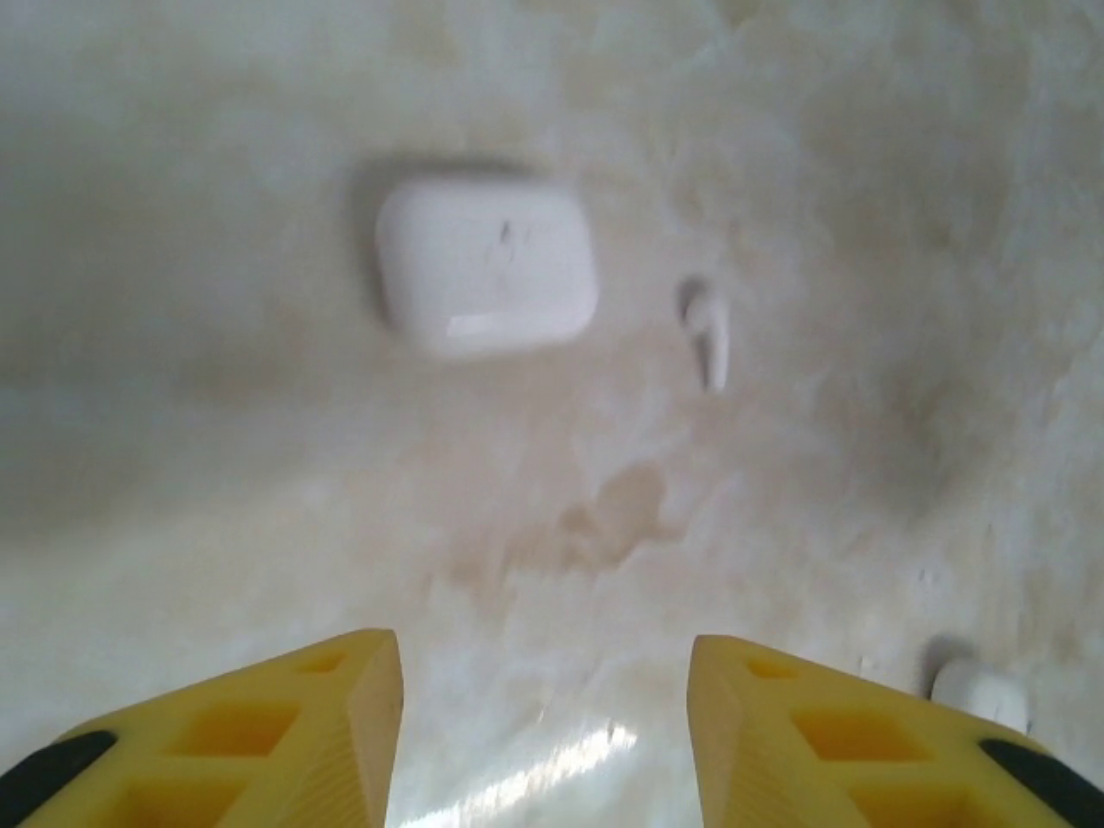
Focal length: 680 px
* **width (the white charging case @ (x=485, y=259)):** 56 mm
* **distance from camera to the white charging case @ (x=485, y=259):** 167 mm
